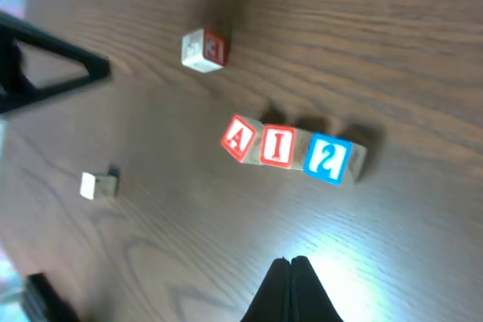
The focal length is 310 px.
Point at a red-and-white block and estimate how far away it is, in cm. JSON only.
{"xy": [204, 43], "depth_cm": 28.6}
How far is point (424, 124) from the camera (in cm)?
20.2
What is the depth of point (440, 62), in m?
0.198
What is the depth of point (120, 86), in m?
0.421
